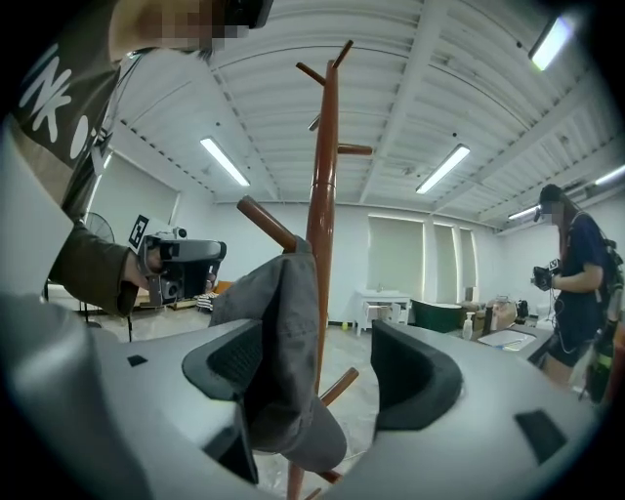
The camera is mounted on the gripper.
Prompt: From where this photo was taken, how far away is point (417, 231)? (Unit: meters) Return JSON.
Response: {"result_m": 3.242}

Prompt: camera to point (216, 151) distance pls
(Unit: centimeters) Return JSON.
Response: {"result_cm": 155.9}

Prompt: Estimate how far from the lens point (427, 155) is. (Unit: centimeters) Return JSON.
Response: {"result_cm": 171.6}

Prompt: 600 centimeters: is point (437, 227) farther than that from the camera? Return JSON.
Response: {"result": false}

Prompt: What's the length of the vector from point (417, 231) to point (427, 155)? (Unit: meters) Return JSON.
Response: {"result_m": 2.021}

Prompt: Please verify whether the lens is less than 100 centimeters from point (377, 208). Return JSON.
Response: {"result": false}

